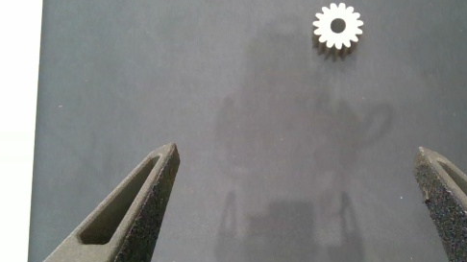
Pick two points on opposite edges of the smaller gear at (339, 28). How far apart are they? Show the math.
Physical span ~ 3.9 cm
Edge pixels: (317, 20), (358, 36)
Span in pixels = sqrt((358 - 317)**2 + (36 - 20)**2) = 44 px
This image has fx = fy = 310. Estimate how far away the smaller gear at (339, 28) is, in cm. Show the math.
Depth = focal length * physical span / span in pixels = 310 * 3.9 / 44 = 27.5 cm
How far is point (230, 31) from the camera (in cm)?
30.5
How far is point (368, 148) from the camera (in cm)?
28.5
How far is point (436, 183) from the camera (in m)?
0.106
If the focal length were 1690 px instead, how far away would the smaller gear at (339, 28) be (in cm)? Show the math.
Depth = focal length * physical span / span in pixels = 1690 * 3.9 / 44 = 149.8 cm
